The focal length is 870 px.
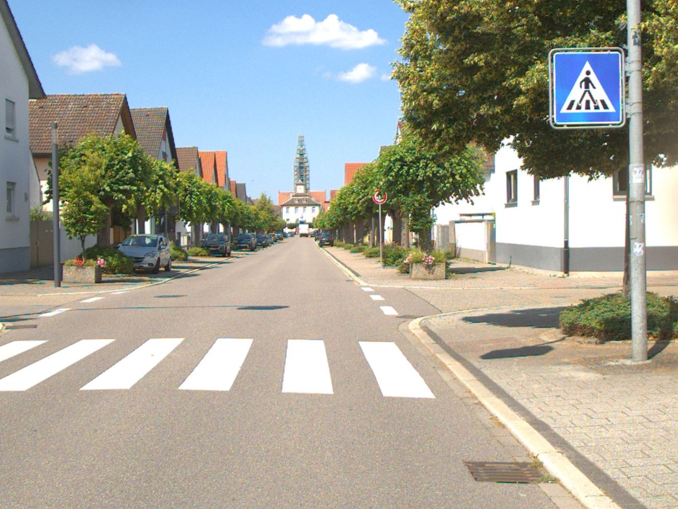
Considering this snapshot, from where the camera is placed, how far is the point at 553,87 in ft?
31.4

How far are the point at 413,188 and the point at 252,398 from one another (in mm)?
21232

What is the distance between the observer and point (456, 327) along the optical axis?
13996 millimetres

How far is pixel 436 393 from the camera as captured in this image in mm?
8678

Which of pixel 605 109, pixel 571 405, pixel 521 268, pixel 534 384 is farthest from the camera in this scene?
pixel 521 268

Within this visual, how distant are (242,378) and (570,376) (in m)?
3.43

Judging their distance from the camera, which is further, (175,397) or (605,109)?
(605,109)

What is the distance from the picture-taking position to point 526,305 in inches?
698

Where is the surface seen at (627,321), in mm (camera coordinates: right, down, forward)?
(3714, 823, 11340)

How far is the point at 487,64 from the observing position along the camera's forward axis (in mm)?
11230

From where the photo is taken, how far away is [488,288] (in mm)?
23534

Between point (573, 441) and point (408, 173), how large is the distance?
22.5 metres

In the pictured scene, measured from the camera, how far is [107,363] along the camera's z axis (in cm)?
1049

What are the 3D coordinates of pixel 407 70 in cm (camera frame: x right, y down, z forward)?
(101, -258, 1279)

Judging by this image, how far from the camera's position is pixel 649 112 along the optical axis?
34.8 ft

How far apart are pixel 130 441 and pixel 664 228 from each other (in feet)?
72.3

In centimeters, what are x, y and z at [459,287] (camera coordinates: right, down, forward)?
(328, 87, 2398)

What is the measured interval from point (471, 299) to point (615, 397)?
11603 millimetres

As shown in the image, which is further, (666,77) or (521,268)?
(521,268)

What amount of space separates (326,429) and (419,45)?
711 centimetres

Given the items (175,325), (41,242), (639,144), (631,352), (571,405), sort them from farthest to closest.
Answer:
1. (41,242)
2. (175,325)
3. (639,144)
4. (631,352)
5. (571,405)

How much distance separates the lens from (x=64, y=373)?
9.60 m

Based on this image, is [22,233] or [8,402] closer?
[8,402]
